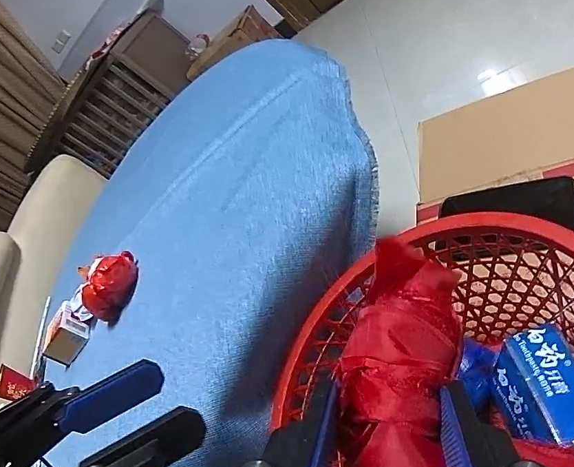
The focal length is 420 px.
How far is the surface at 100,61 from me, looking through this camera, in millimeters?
Approximately 1962mm.
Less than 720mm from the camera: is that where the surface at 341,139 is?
Yes.
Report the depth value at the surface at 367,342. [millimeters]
123mm or so.
